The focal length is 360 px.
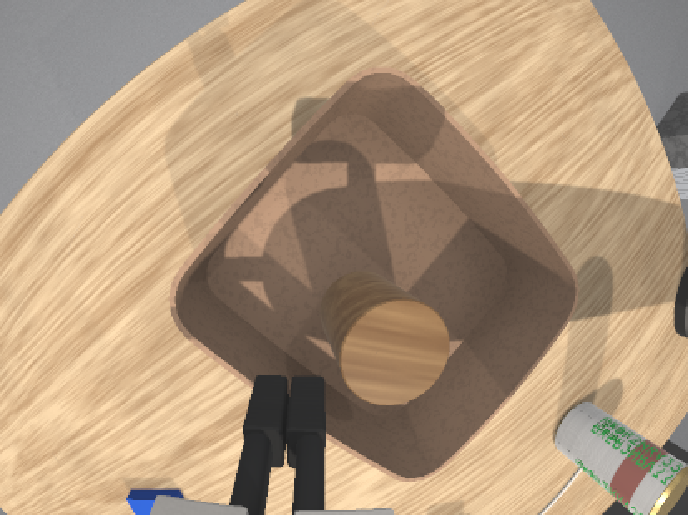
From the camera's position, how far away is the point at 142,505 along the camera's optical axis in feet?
0.642

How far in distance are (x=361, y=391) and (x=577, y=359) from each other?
23.0cm

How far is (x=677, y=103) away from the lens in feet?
4.469

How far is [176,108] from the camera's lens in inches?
7.22

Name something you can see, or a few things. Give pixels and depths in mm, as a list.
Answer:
- can (622,462): 186 mm
- block (147,499): 196 mm
- cylinder (383,338): 144 mm
- bin (401,228): 213 mm

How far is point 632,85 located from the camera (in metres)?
0.244

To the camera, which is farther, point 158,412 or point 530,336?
point 158,412

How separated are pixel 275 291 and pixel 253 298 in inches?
0.52

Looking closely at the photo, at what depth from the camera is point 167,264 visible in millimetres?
194

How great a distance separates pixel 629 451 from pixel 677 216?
0.828 ft

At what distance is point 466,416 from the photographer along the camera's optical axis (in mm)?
179

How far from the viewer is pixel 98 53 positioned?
2.977 feet

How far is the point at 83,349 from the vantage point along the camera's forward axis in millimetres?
188

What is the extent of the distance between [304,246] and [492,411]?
0.452 ft

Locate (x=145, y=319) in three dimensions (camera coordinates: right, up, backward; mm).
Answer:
(-121, -38, -195)

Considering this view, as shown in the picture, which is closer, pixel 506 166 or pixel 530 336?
pixel 530 336

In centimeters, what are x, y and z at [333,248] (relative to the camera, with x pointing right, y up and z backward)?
(-0.6, 0.5, -20.7)
